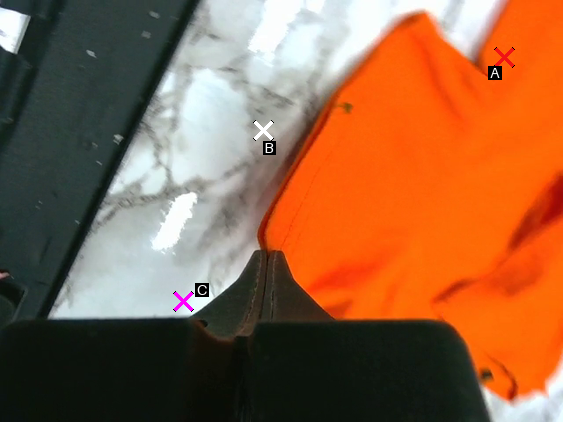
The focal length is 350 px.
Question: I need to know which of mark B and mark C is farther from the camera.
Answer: mark C

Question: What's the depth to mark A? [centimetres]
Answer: 20.2

